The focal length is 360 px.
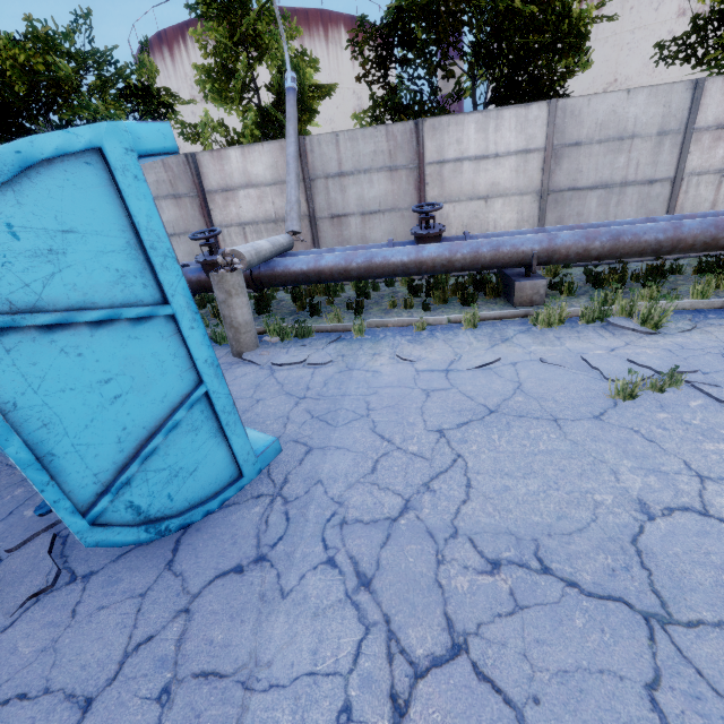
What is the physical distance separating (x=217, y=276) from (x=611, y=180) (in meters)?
9.11

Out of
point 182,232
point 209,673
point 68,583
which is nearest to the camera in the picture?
point 209,673

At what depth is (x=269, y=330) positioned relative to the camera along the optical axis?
6.72 metres

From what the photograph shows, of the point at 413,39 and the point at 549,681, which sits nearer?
the point at 549,681

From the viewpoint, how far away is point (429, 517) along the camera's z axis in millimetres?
2787

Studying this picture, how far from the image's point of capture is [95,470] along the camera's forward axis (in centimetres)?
228

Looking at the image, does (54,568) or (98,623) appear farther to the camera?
(54,568)

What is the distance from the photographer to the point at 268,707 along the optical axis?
1.84 m

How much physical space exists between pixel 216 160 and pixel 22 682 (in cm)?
1029

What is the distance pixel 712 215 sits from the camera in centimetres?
691

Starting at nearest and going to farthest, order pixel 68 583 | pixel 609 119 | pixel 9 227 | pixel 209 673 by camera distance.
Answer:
pixel 9 227
pixel 209 673
pixel 68 583
pixel 609 119

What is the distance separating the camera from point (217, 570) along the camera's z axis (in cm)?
257

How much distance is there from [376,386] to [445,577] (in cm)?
267

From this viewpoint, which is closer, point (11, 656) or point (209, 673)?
point (209, 673)

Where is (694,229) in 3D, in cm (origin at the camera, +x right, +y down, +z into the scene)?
(566, -227, 617)

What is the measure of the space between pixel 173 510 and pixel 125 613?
2.16ft

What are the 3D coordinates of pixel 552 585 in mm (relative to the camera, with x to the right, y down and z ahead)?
(1176, 1378, 2232)

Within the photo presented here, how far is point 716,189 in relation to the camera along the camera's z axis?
836cm

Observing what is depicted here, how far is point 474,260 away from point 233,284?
4.32 m

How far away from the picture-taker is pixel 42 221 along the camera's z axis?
1900 mm

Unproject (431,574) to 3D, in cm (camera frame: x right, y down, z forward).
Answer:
(46, 139, 238)

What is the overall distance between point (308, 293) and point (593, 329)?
21.0 ft

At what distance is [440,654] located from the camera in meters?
1.97
